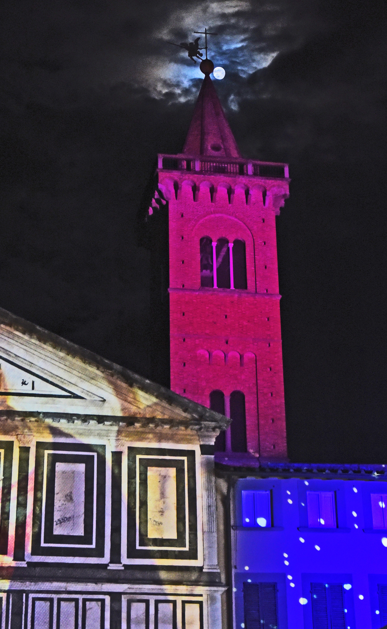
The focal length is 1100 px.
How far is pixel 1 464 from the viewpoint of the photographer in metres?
27.6

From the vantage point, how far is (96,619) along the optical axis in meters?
26.7

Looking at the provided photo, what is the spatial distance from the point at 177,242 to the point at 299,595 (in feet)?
64.2

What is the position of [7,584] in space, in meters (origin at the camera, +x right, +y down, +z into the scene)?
(-4.50, 6.52, 26.51)

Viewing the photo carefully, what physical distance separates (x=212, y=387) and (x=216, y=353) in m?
1.39

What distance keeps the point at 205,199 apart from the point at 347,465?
1852 cm

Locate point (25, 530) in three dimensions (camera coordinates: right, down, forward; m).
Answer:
(-4.16, 5.35, 27.14)

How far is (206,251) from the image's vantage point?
4706cm

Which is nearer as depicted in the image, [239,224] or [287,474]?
[287,474]

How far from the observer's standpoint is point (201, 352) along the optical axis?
43172 millimetres

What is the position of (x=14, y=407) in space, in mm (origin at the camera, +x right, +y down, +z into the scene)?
(-4573, 2389, 28058)

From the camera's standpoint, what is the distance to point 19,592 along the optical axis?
26.5 meters

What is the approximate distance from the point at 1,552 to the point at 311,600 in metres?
8.19

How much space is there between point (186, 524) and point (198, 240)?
62.6 feet

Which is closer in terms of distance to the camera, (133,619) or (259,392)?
(133,619)

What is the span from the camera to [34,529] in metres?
27.2

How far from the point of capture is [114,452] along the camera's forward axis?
28391 millimetres

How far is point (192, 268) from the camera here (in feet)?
146

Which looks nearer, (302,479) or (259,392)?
(302,479)

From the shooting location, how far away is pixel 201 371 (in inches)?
1688

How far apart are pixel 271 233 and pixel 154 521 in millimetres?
20528
